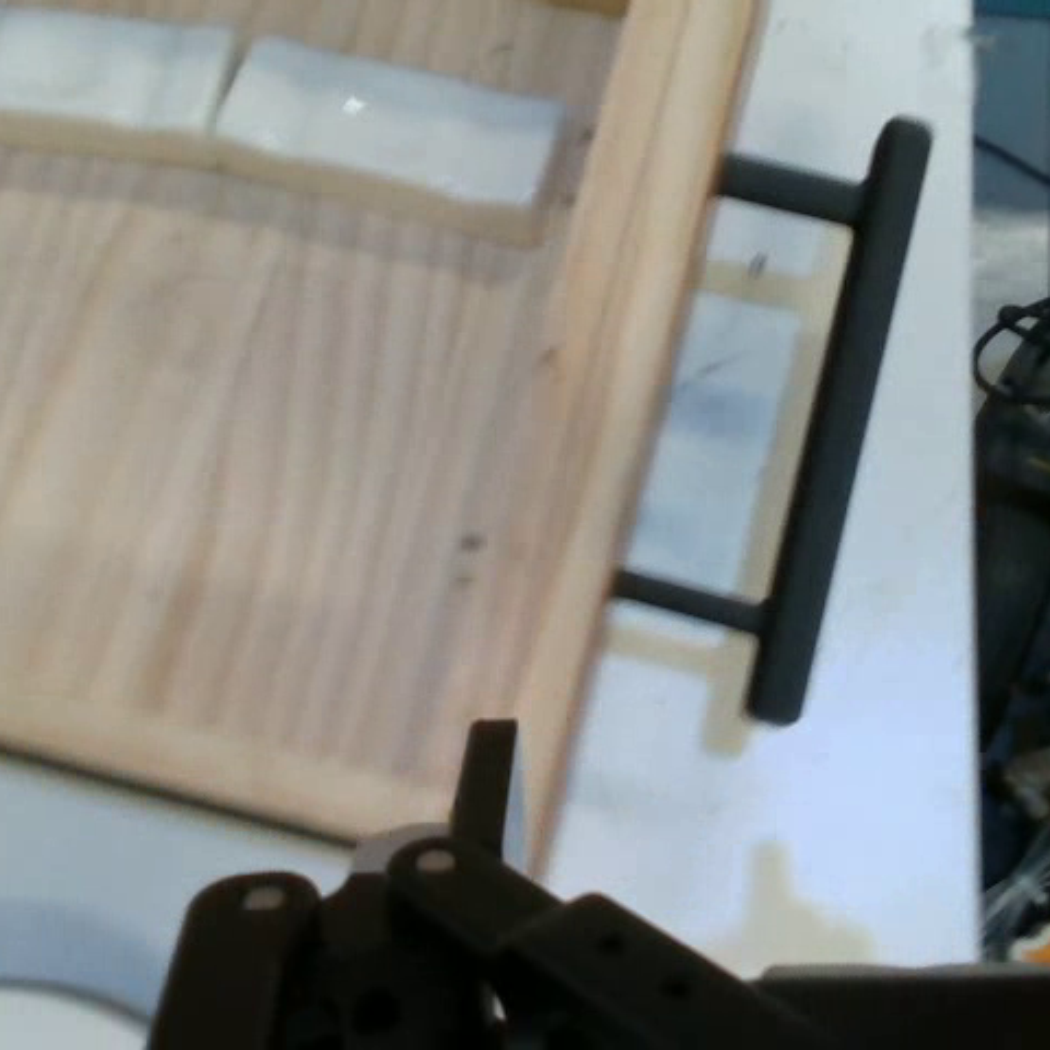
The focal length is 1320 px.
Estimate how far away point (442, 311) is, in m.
0.421
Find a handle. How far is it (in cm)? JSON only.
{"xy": [830, 438], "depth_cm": 34.9}
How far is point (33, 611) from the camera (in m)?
0.407
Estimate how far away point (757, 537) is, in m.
0.419
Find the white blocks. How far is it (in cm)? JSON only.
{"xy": [228, 99], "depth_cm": 41.6}
